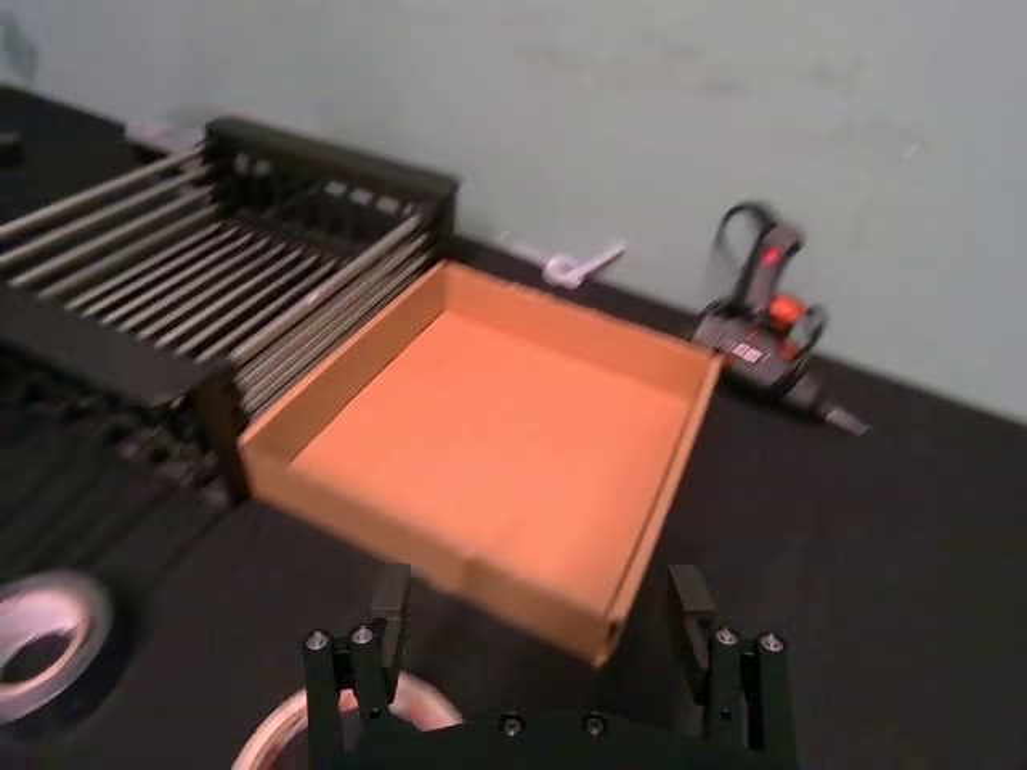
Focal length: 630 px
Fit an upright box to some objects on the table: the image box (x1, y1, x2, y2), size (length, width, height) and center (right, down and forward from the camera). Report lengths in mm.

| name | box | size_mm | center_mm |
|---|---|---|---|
| cardboard box | [242, 263, 719, 664] | [204, 202, 38] | [-6, 19, 358] |

